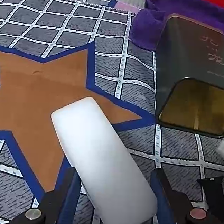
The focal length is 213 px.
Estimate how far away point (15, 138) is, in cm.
15.5
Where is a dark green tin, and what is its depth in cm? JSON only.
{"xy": [201, 73], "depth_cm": 15.4}
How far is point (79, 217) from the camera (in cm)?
13.2
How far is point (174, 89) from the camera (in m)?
0.16
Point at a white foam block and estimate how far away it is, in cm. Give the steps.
Location: (103, 163)
Endpoints: (80, 177), (128, 150)
Size in the image = √((128 - 80)² + (177 - 150)²) = 55 px
Actual size ≈ 3.0 cm
Distance = focal length · actual size / size in the image = 213 · 3.0 / 55 = 11.6 cm
